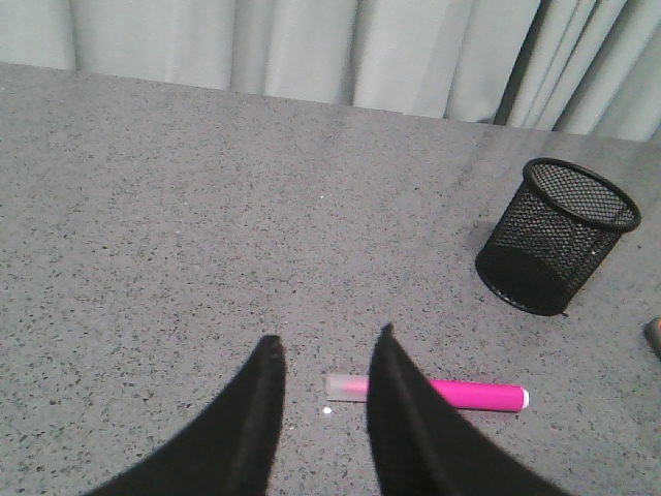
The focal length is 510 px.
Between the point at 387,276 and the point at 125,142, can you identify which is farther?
the point at 125,142

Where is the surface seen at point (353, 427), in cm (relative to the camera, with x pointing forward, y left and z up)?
(29.5, -1.3, -11.5)

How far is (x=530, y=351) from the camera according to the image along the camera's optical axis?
14.74 inches

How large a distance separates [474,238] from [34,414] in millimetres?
364

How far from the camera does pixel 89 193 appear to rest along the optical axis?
392mm

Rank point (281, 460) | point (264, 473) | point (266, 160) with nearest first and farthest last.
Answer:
point (264, 473), point (281, 460), point (266, 160)

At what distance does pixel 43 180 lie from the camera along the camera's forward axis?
1.289ft

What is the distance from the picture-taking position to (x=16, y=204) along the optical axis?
14.41 inches

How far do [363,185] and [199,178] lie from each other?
0.513 ft

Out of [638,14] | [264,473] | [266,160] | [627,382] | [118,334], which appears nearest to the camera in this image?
[264,473]

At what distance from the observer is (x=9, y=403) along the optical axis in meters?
0.26

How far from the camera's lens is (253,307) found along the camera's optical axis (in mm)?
344

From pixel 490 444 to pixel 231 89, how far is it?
0.58 metres

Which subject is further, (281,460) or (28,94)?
(28,94)

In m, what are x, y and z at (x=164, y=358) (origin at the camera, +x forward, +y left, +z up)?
(0.298, 0.097, -0.076)

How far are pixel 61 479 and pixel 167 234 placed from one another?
0.18 meters

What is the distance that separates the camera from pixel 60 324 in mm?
299

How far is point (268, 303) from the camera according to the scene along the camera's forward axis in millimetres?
351

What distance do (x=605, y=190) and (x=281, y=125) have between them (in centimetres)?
32.0

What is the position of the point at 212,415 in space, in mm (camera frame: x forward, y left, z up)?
(79, 18, -29)

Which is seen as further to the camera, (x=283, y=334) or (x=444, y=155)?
(x=444, y=155)

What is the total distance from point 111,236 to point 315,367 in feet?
0.57

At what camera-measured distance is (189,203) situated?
0.41m
